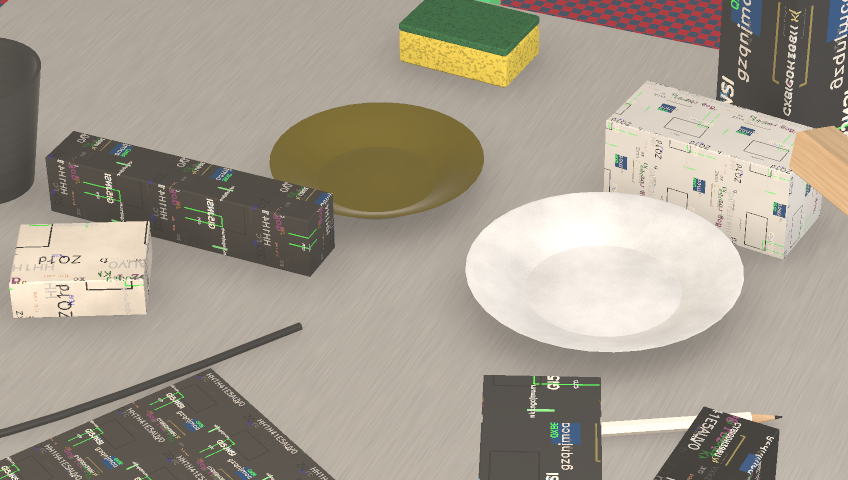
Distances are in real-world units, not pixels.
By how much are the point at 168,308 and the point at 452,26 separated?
0.363 m

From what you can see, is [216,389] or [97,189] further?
[97,189]

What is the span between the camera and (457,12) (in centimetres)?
185.9

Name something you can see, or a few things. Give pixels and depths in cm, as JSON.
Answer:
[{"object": "box", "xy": [193, 202], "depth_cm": 164.3}]

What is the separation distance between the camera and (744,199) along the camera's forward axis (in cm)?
163.5

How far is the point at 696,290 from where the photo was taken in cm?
160.3

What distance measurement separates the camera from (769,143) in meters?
1.636

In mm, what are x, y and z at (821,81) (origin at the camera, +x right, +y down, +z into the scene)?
(273, -109, 1689)

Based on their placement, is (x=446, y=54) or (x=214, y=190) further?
(x=446, y=54)

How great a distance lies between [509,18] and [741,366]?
412mm

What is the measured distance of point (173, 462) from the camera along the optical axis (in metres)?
1.406

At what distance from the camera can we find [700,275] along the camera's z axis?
161.4 cm

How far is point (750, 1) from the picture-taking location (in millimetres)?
1676

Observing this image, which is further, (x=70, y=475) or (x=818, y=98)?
(x=818, y=98)

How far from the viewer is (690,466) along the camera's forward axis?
1345 millimetres

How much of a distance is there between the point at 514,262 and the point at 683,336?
0.143 m

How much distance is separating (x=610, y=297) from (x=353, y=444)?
218 mm

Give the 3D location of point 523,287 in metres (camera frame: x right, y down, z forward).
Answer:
(0.065, 0.031, 1.614)
